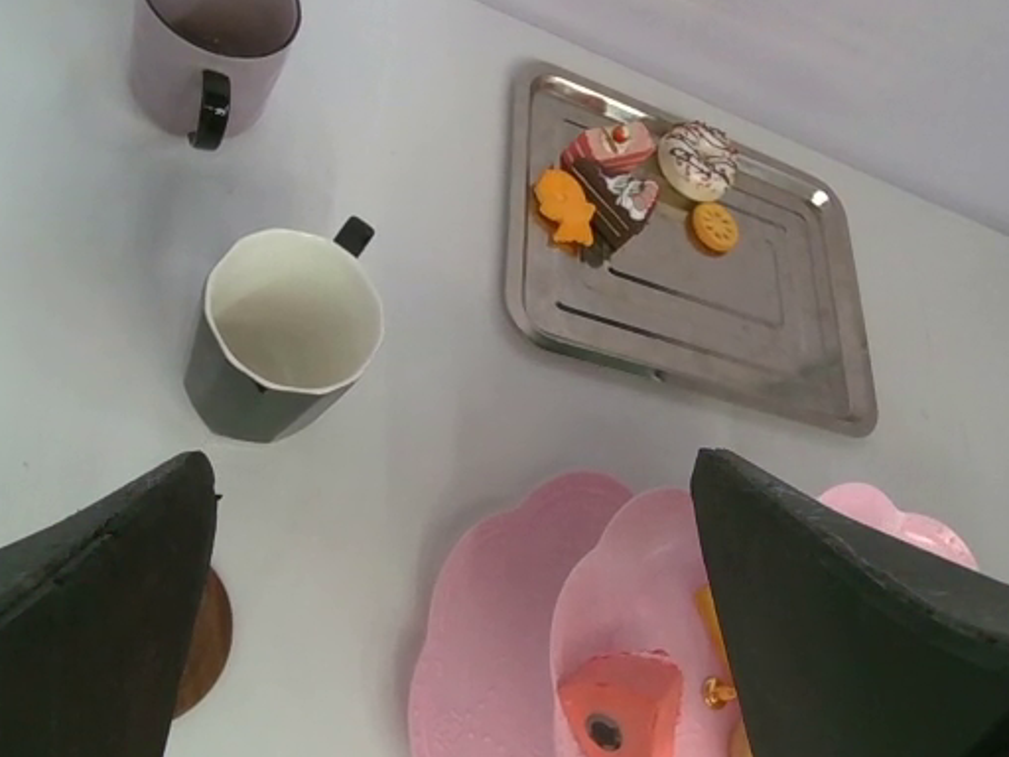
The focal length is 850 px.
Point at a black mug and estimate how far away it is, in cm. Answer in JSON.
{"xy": [288, 338], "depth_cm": 46.5}
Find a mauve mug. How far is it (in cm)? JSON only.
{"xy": [217, 12], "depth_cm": 52.2}
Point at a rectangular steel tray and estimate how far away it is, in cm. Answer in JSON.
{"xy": [739, 324], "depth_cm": 68.1}
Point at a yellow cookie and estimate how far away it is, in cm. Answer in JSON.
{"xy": [712, 219], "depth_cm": 70.0}
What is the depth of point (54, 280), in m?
0.458
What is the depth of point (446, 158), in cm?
61.2
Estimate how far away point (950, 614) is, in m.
0.077
